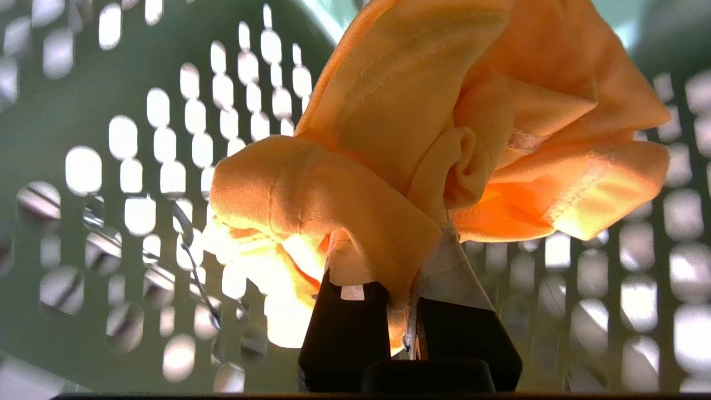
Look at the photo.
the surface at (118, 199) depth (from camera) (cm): 23.6
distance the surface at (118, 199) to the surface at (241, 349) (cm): 13.6
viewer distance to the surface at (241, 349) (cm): 27.1
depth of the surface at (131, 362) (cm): 23.4
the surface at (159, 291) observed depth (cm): 24.8
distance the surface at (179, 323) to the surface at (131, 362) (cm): 3.5
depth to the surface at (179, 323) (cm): 25.3
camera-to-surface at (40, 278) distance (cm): 21.2
